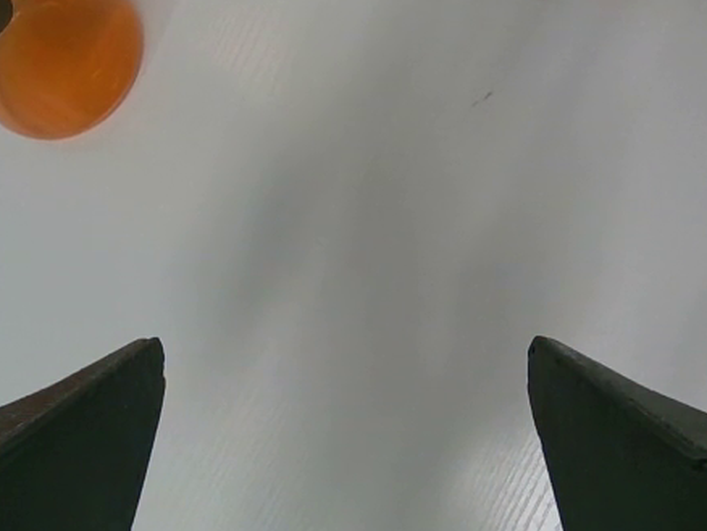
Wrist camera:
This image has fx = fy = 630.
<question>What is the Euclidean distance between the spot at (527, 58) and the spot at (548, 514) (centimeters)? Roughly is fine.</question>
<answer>19</answer>
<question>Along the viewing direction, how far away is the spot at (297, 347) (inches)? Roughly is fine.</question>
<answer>11</answer>
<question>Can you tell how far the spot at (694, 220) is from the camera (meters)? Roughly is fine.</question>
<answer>0.26</answer>
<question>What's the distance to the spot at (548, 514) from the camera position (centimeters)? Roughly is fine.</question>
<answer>25</answer>
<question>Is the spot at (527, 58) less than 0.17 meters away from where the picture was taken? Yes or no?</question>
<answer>No.</answer>
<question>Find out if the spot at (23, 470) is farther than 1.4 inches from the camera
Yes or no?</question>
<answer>Yes.</answer>
